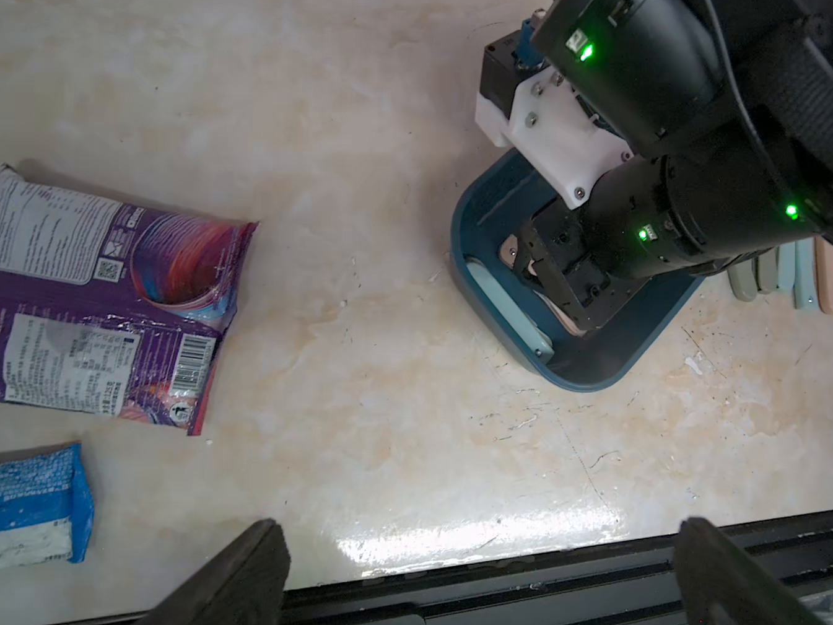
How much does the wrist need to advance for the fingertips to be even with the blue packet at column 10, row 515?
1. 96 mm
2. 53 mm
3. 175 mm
1
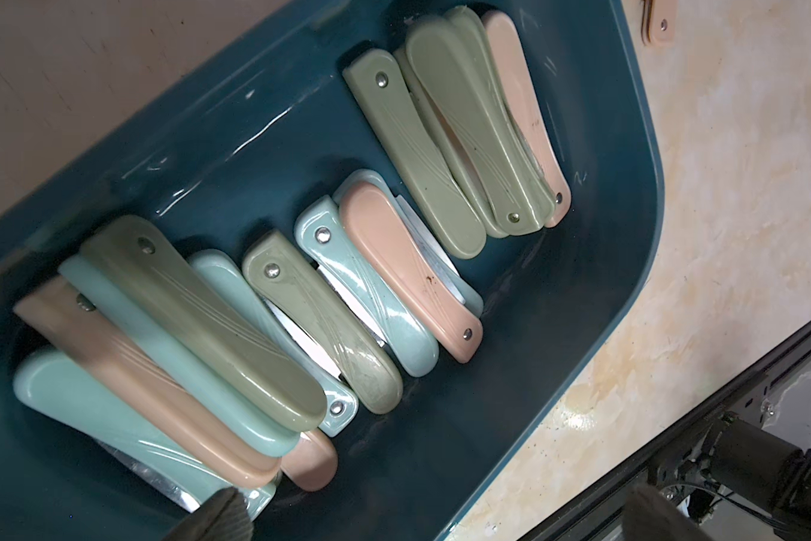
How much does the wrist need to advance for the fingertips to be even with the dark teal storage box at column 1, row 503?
7 mm
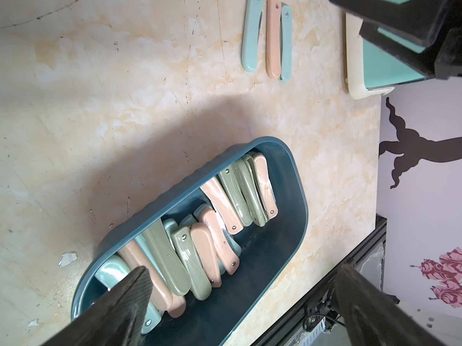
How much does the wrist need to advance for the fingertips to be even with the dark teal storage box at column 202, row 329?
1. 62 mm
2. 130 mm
1
